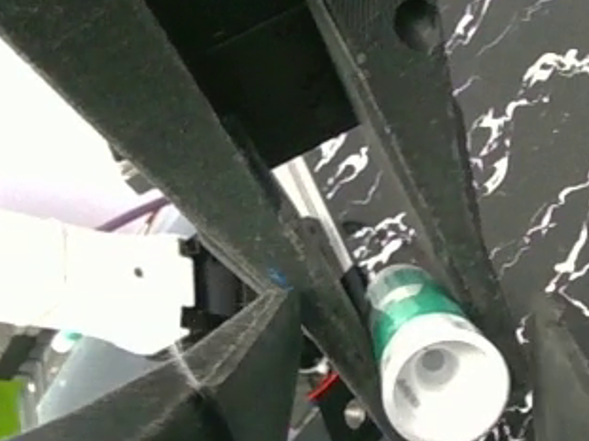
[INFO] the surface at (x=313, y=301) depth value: 15 centimetres
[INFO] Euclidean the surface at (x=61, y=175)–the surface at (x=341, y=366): 75 centimetres
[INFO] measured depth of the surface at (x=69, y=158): 85 centimetres
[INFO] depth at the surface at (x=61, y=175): 87 centimetres
